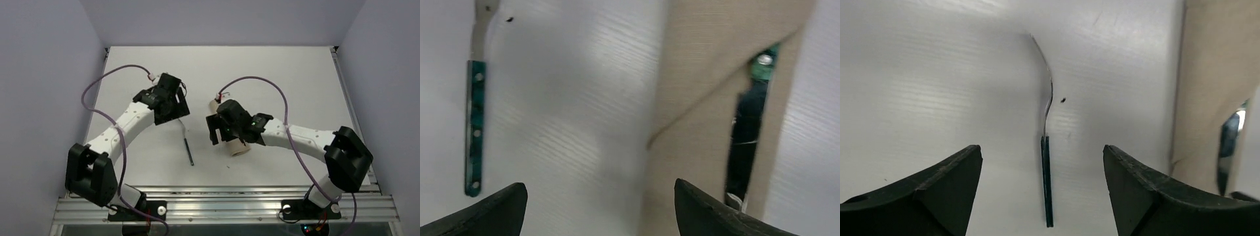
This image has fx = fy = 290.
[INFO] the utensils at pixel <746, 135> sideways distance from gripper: right: 0.095 m
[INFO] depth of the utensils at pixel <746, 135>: 0.187 m
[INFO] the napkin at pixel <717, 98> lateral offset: right: 0.074 m
